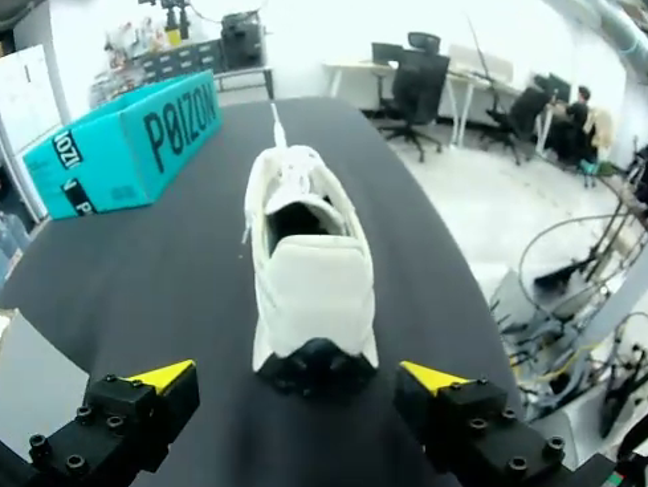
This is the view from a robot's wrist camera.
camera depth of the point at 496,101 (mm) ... 2389
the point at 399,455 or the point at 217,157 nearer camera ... point at 399,455
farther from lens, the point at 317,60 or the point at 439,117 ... point at 439,117
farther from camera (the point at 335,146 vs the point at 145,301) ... point at 335,146
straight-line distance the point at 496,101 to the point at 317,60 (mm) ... 2006
